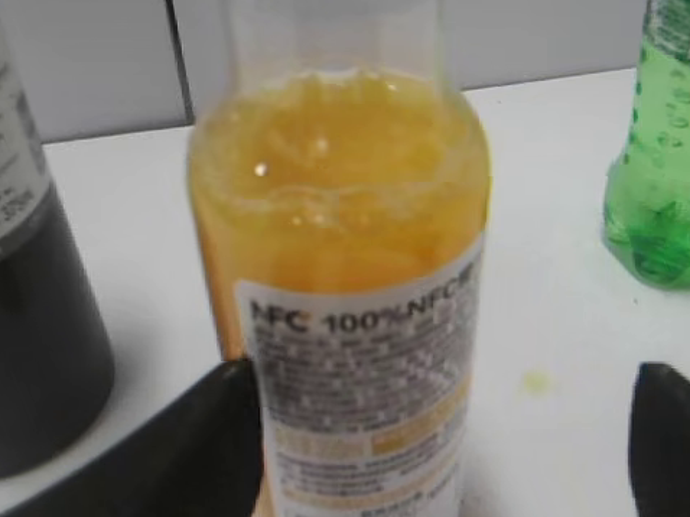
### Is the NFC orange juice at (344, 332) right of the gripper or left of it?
left

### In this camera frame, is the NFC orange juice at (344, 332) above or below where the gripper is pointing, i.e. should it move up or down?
up

